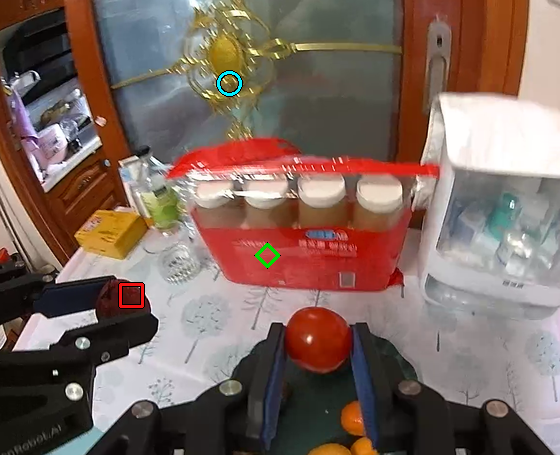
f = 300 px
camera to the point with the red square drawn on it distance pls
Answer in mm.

Approximately 138 mm

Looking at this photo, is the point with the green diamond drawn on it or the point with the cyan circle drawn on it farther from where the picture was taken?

The point with the cyan circle drawn on it

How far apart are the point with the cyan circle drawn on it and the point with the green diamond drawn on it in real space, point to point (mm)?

Approximately 324 mm

